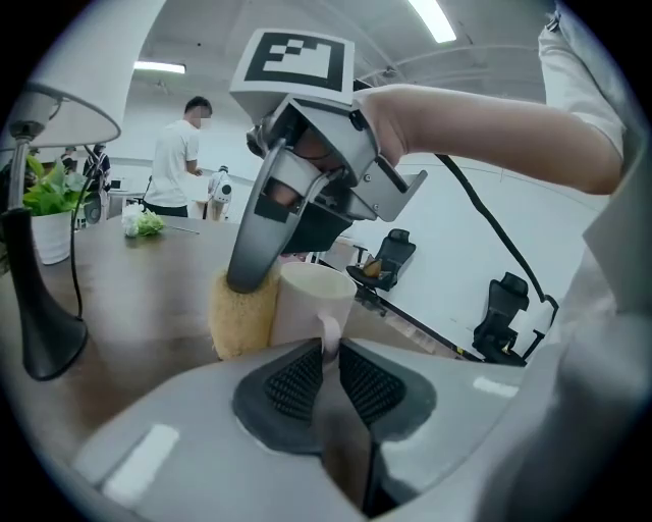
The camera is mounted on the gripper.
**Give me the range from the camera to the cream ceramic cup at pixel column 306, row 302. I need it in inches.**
4.0

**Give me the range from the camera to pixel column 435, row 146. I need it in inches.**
4.1

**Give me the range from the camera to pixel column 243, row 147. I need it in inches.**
112.0

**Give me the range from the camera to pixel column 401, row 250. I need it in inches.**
73.1

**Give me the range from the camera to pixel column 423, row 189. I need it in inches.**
70.2

